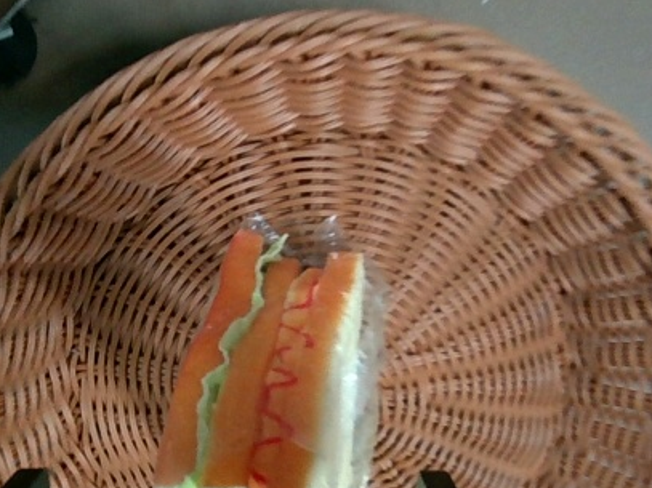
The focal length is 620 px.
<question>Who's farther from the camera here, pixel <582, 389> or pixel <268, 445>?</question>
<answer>Pixel <582, 389></answer>
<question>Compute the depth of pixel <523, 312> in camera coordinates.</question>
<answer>0.267 m</answer>
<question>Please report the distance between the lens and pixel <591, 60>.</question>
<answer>0.274 m</answer>
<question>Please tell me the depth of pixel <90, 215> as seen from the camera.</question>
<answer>0.233 m</answer>
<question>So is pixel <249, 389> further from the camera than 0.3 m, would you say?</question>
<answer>Nope</answer>
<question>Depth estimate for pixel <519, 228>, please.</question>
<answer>0.265 m</answer>
